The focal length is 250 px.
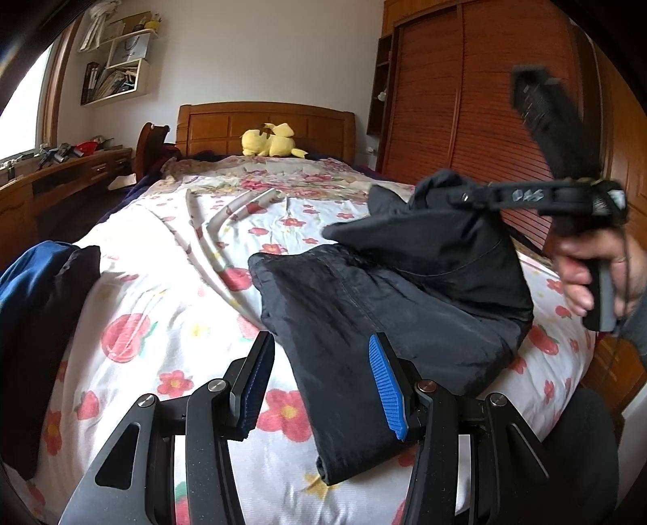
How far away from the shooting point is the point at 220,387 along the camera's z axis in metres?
0.071

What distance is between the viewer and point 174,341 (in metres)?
0.207

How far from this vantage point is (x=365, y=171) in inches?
66.71

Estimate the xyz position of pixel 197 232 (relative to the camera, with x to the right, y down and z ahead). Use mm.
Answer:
(-260, -90, 477)

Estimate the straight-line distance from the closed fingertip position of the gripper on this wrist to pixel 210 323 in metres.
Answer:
0.155

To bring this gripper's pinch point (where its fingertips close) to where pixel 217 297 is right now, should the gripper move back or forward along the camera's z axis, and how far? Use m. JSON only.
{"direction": "forward", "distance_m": 0.133}

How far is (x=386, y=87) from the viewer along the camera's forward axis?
4.684 feet

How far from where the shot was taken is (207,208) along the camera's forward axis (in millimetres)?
709

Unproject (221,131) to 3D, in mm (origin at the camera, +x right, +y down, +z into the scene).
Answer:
(-753, -1079, 1557)

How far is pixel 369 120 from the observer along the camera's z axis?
1901 millimetres

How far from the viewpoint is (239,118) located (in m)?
1.558

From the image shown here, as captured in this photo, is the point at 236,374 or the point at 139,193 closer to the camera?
the point at 236,374

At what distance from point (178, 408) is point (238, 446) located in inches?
3.99

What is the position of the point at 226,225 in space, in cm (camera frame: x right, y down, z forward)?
(-20.7, -10.7, 51.3)

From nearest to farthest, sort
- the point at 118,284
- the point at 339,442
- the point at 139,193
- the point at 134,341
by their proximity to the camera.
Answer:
the point at 339,442 → the point at 134,341 → the point at 118,284 → the point at 139,193

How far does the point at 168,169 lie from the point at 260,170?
22.76 inches

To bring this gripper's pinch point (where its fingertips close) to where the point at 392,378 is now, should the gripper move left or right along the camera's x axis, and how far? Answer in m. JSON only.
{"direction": "right", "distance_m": 0.025}

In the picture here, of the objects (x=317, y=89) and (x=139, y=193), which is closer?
(x=139, y=193)

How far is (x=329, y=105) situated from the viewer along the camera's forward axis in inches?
68.88

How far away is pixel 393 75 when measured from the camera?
4.418 ft

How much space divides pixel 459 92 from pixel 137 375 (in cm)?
151.2

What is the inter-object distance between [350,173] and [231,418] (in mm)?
1640

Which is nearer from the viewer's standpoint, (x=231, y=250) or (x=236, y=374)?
(x=236, y=374)

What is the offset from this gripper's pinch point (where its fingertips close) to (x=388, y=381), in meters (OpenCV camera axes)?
(0.025, 0.004, -0.047)

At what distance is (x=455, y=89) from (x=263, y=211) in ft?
3.911

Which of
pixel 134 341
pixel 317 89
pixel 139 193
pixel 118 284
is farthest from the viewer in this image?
pixel 317 89

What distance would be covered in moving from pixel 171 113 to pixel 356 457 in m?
2.247
